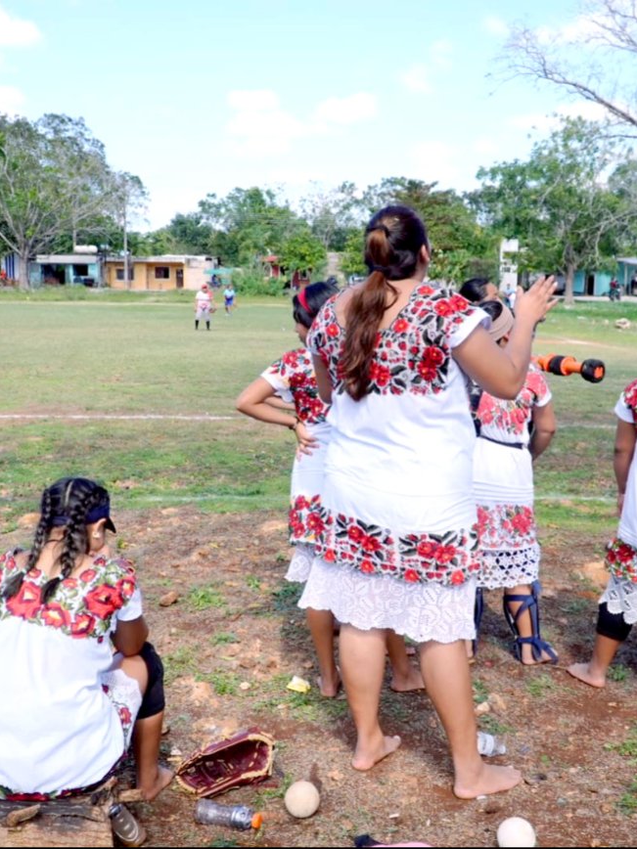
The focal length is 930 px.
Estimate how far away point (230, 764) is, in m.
3.377
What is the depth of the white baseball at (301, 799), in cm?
318.8
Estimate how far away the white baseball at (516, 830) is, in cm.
296.3
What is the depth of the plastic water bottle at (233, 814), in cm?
314.1
